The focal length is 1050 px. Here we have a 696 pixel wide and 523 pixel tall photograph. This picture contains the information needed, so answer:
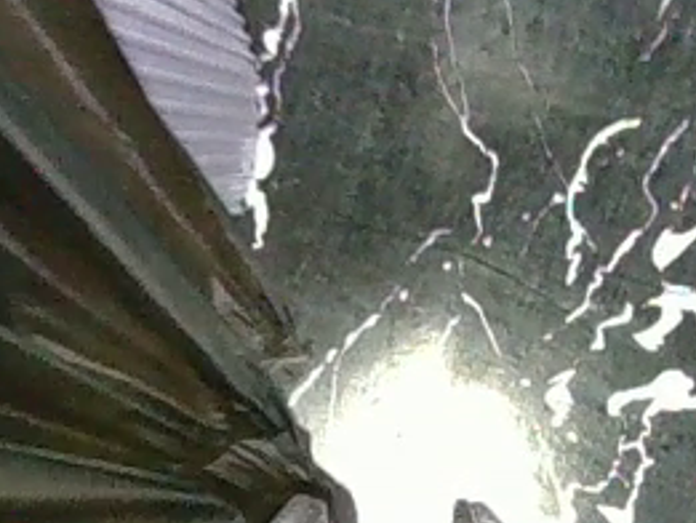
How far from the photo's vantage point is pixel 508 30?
0.811ft

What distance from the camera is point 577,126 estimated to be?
0.806 feet

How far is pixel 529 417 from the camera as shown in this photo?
255 mm

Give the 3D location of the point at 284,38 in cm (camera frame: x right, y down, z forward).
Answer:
(-1.5, -5.2, 25.9)

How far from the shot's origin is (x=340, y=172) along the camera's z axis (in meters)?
0.260

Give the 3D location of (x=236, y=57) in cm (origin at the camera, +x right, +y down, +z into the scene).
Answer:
(-2.5, -4.6, 24.8)

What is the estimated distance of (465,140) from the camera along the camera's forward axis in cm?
25.2

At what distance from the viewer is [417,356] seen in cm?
26.0

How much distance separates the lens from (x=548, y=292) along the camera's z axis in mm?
251

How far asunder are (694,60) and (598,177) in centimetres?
3.3

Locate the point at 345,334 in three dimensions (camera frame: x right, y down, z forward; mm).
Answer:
(0, 19, 264)

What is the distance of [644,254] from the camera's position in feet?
0.804

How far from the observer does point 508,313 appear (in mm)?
254
